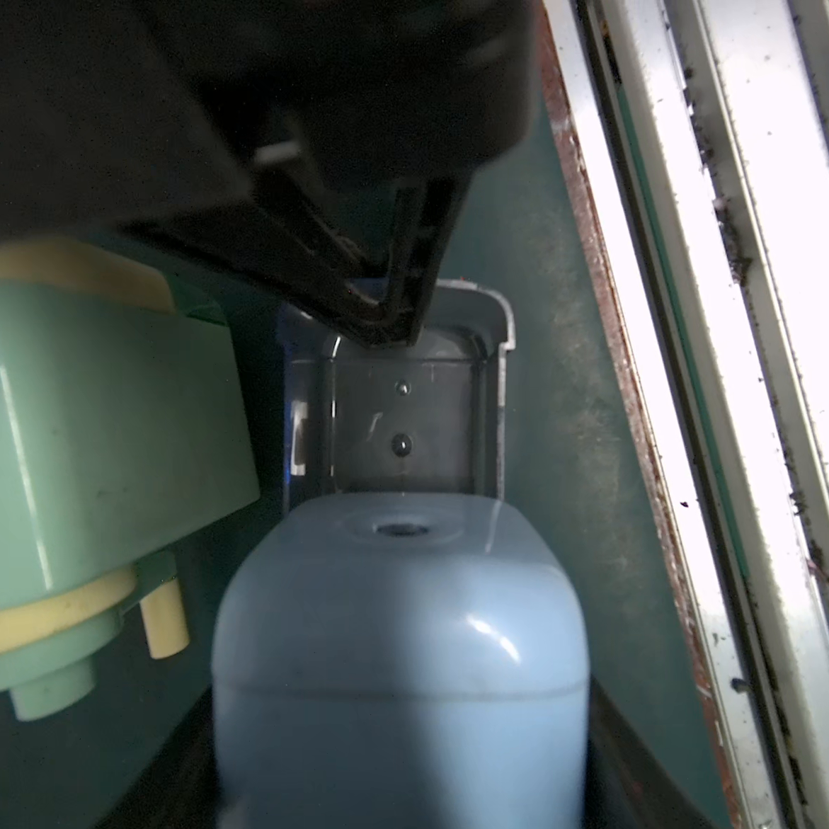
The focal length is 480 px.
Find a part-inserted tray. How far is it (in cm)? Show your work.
Location: (400, 411)
Opposite edges: (286, 399), (505, 387)
Size in pixels = sqrt((505 - 286)^2 + (399 - 387)^2) = 219 px
Physical size ≈ 6.0 cm
Distance from the camera = focal length * physical size / size in pixels = 480 * 6.0 / 219 = 13.2 cm
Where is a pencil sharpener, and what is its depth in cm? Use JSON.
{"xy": [400, 662], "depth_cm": 6.3}
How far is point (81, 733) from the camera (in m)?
0.158
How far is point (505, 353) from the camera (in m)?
0.126
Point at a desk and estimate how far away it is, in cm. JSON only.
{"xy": [561, 441], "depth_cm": 13.4}
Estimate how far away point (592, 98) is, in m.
0.135
